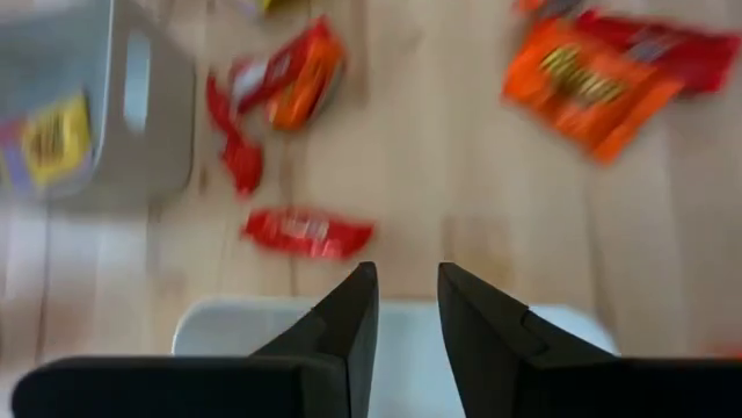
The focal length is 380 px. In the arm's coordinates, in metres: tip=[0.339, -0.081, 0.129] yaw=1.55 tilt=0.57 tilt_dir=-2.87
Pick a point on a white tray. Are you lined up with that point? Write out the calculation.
White tray: at (405, 347)
Going straight down, the gripper lands at: (429, 281)
Offset right in the image ≈ -0.016 m
Offset up in the image ≈ -0.041 m
Image right, in the arm's axes = (cos(yaw), sin(yaw)) = (cos(1.55), sin(1.55)) = (0.021, 1.000)
Image up, in the arm's axes = (-sin(yaw), cos(yaw)) = (-1.000, 0.021)
Move = offset right · image right + offset up · image up = -0.016 · (0.021, 1.000) + (-0.041) · (-1.000, 0.021) = (0.041, -0.017) m
Goal = tip + move = (0.339, -0.081) + (0.041, -0.017) = (0.380, -0.098) m
Distance to move = √(0.041² + (-0.017)²) = 0.044 m
Lined up (within 0.02 m)? 0.044 ≥ 0.02, so no
